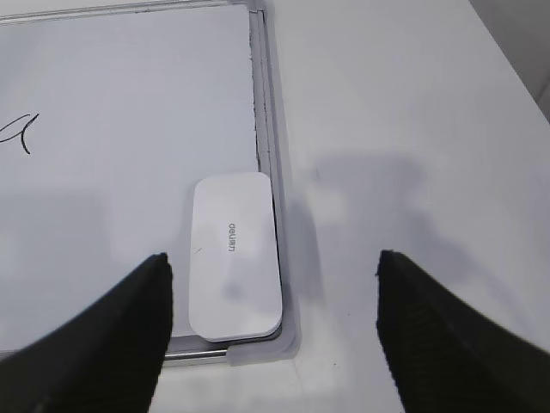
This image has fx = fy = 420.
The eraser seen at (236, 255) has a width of 0.062 metres.
